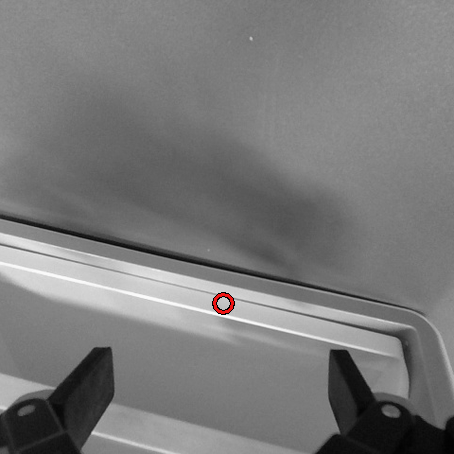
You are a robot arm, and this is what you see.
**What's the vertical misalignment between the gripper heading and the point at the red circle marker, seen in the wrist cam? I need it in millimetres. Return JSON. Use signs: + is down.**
{"down_mm": -22}

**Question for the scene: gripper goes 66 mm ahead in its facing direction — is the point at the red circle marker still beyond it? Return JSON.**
{"estimate": false}

